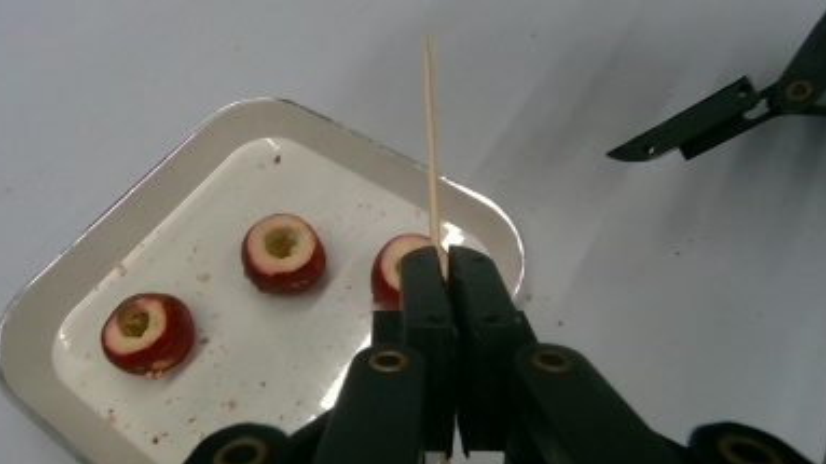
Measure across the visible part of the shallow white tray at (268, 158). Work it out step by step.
Real size ≈ 15.2 cm
Edge pixels: (67, 448), (388, 151)
Size in pixels = √((388 − 67)² + (448 − 151)²) = 437 px
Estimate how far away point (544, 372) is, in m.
0.066
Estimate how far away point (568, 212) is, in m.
0.201
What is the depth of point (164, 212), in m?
0.199
